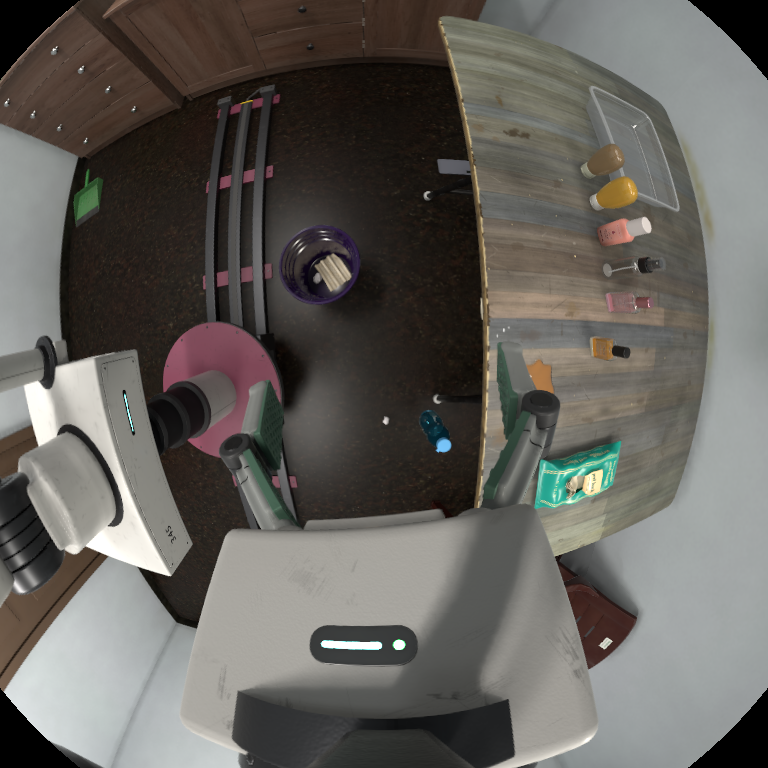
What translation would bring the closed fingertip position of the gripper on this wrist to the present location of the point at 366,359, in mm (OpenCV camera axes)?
(-67, -93, 973)

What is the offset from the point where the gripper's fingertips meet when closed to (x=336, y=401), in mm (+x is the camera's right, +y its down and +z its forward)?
(-189, 71, 1003)

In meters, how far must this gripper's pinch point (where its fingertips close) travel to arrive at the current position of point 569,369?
0.41

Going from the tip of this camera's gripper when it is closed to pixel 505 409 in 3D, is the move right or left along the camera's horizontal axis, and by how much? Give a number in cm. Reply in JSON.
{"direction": "right", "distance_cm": 5.2}

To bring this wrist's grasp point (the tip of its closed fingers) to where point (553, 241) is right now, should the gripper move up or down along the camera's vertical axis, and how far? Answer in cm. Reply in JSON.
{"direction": "up", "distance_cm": 22.4}

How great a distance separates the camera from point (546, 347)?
41.2 centimetres

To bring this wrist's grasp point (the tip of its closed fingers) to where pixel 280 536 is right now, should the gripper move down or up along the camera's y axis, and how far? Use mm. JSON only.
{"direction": "down", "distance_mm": 37}

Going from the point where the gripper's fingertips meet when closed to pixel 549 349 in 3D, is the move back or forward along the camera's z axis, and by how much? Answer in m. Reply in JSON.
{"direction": "forward", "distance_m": 0.255}

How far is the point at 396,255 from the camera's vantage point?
1051 millimetres

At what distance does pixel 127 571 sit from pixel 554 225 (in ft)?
8.72

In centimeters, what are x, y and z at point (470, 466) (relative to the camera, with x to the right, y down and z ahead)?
(39.0, 37.2, 125.7)

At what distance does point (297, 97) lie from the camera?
85.0 centimetres

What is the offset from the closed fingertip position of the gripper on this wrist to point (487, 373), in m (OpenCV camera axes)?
(0.152, -0.014, 0.258)

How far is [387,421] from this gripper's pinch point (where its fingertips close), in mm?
1024

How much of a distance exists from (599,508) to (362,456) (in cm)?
92.1

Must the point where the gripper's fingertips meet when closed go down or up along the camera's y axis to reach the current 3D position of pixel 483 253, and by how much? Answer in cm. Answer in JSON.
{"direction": "up", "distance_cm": 18.6}

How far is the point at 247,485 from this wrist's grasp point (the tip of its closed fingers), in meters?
0.09

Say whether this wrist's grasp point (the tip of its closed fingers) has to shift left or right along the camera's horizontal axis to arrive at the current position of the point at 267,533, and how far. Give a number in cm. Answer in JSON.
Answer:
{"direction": "left", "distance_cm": 2.8}

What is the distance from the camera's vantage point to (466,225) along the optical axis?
103.4 cm

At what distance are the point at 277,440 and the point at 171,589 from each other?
2490 millimetres
